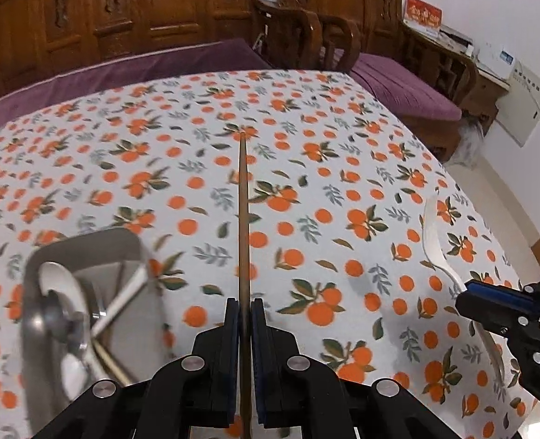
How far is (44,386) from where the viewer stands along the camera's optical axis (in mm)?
151

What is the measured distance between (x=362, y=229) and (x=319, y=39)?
0.57 m

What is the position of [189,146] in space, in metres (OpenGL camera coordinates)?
(-0.115, 0.106, -0.392)

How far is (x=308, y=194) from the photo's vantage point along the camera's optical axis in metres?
0.36

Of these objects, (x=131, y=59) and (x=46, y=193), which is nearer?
(x=46, y=193)

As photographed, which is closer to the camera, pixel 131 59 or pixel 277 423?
pixel 277 423

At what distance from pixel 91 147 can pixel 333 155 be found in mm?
374

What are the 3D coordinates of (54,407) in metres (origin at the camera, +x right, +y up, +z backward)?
(-0.180, -0.159, -0.151)

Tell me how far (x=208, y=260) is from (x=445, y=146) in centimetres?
123.0

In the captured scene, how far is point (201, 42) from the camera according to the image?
3.285 feet

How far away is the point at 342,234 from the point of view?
0.33 meters

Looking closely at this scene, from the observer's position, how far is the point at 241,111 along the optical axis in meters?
0.47

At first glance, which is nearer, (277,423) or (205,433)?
(277,423)

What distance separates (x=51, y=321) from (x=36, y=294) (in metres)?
0.03

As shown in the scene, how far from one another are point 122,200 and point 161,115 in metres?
0.20

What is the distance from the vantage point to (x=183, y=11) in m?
0.90

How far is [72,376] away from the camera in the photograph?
169 mm

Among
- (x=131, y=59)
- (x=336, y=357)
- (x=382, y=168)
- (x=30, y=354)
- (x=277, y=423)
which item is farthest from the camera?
(x=131, y=59)

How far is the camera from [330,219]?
0.34 metres

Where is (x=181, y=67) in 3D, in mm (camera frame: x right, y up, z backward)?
(-288, 522, -840)

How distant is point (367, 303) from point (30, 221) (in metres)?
0.42

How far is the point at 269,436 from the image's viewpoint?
18.4cm

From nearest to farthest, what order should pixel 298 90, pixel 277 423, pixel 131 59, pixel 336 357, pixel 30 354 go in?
pixel 277 423 < pixel 30 354 < pixel 336 357 < pixel 298 90 < pixel 131 59
